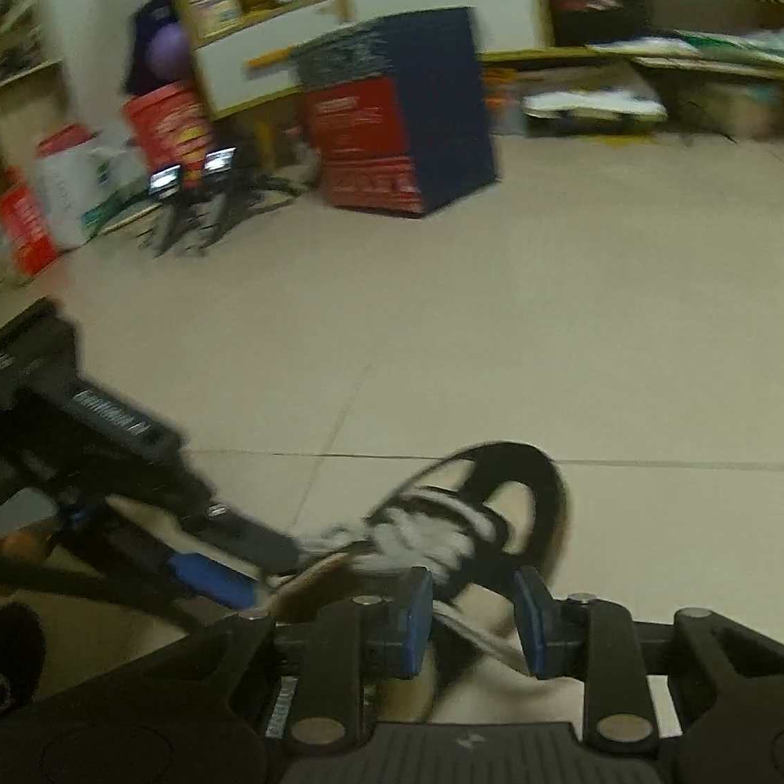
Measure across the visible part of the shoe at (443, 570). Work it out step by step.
Real size ≈ 8.8 cm
Edge pixels: (379, 503), (504, 633)
Apparent size = sqrt((504 - 379)^2 + (633 - 503)^2) = 180 px
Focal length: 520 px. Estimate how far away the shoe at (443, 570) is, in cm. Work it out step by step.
Depth = focal length * real size / apparent size = 520 * 8.8 / 180 = 25.4 cm
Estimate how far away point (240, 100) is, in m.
0.939
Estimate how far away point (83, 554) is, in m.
0.209
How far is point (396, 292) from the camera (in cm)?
54.3
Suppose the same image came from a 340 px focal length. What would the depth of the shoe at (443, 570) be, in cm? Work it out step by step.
Depth = focal length * real size / apparent size = 340 * 8.8 / 180 = 16.6 cm
